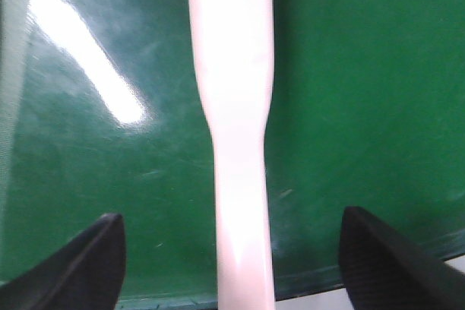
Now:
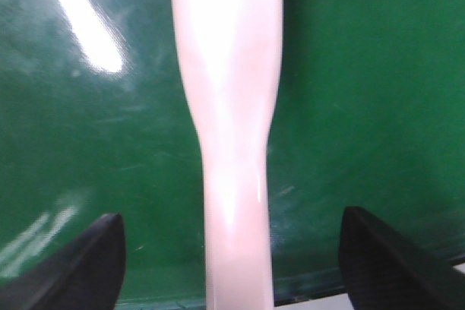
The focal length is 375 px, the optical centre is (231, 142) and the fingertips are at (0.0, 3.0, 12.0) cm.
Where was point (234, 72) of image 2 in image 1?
[237, 80]
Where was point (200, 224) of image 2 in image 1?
[212, 224]
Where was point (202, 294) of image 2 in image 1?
[213, 290]
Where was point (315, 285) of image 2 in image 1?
[314, 283]
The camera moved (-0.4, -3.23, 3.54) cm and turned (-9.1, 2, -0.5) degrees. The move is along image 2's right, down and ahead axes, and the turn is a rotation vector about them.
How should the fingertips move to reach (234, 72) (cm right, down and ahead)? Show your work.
Match in image 1: (237, 80)
Lens distortion: small
Without the rotation = (237, 80) rotated by (9.1, -2, 0.5) degrees = (225, 17)
Shift in y = 17 − 72 = -55 px
Pixels from centre = 17 − 142 = -125 px
Depth = (focal length × move down − pixels from centre × move ahead) / shift = (375 × (-3.23) − (-125) × 3.54) / (-55) = (-1211.25 − (-442.5)) / (-55) = -768.75 / (-55) = 14.0 cm
Right of the camera = (x − centre x) × depth / focal length = (234 − 231) × 14.0 / 375 = 0.1 cm
Down from the camera = (y − centre y) × depth / focal length = (72 − 142) × 14.0 / 375 = -2.6 cm
From the fingertips = (right, down, depth) − fingertips = (0.1, -2.6, 14.0) − (0.0, 3.0, 12.0) = (0.1, -5.6, 2.0) cm
Is that point where the fingertips would close? no
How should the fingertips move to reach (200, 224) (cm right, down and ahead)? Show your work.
Match in image 1: (212, 224)
Lens distortion: small
Without the rotation = (212, 224) rotated by (9.1, -2, 0.5) degrees = (199, 163)
Shift in y = 163 − 224 = -61 px
Pixels from centre = 163 − 142 = 21 px
Depth = (focal length × move down − pixels from centre × move ahead) / shift = (375 × (-3.23) − 21 × 3.54) / (-61) = (-1211.25 − 74.34) / (-61) = -1285.59 / (-61) = 21.1 cm
Right of the camera = (x − centre x) × depth / focal length = (200 − 231) × 21.1 / 375 = -1.7 cm
Down from the camera = (y − centre y) × depth / focal length = (224 − 142) × 21.1 / 375 = 4.6 cm
From the fingertips = (right, down, depth) − fingertips = (-1.7, 4.6, 21.1) − (0.0, 3.0, 12.0) = (-1.7, 1.6, 9.1) cm
Is that point where the fingertips would close? no
